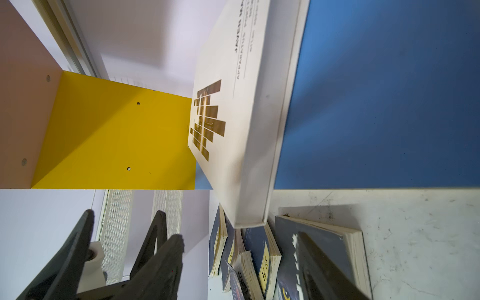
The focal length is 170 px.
The gripper, to aim squarely at the white book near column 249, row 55, must move in the image up.
